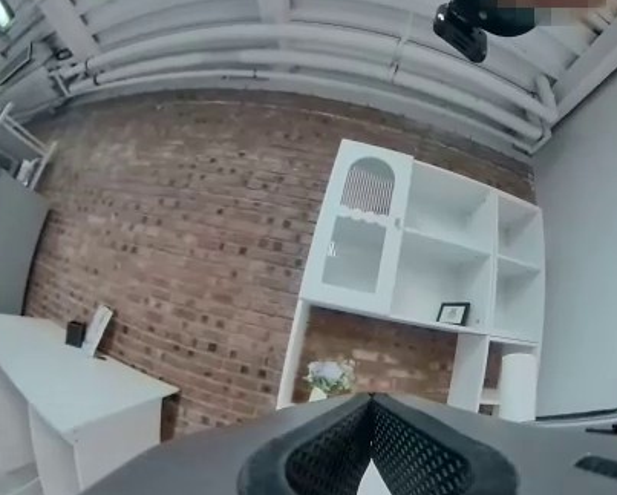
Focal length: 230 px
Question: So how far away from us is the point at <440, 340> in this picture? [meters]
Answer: 0.898

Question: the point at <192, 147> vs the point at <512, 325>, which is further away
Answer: point at <192, 147>

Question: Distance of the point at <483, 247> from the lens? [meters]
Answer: 0.782

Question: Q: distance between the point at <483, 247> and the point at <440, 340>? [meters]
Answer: 0.481

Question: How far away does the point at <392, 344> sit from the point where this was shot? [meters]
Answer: 0.918

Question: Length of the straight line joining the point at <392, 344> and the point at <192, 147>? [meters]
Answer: 1.528

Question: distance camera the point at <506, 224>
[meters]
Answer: 0.914

